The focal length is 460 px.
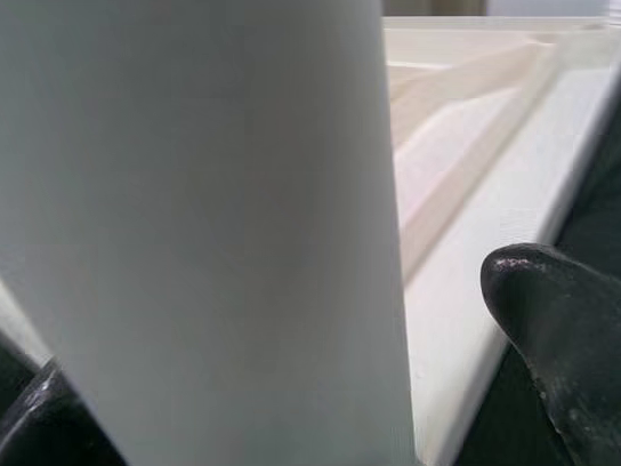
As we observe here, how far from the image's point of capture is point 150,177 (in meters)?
0.048

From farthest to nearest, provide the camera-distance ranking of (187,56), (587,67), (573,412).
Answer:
(587,67), (573,412), (187,56)

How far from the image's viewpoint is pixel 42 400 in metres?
0.063

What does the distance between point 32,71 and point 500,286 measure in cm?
7.9

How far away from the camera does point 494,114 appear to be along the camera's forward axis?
0.324 meters

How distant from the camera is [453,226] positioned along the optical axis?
22.4 cm

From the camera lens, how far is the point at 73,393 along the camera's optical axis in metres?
0.064

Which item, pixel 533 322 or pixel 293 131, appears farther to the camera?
pixel 533 322

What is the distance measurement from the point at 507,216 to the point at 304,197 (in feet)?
0.653

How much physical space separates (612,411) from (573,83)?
1.077 feet

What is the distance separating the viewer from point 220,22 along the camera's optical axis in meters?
0.043

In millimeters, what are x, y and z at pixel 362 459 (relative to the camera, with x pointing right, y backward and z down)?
(7, -65, 32)

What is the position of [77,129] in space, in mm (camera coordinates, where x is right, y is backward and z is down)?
(-22, -44, -10)

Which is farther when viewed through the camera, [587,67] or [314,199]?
[587,67]

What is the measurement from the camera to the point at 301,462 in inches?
2.46

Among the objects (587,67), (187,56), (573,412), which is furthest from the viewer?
(587,67)

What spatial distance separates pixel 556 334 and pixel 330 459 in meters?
0.040

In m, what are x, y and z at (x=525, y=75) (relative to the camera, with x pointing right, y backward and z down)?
(0.163, -0.344, -0.119)

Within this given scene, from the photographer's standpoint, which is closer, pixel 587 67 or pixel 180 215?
pixel 180 215

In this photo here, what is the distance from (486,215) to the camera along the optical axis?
0.231 meters

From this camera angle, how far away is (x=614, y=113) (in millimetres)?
306

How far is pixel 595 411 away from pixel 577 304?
1.6 cm

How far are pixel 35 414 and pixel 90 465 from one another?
0.010 metres
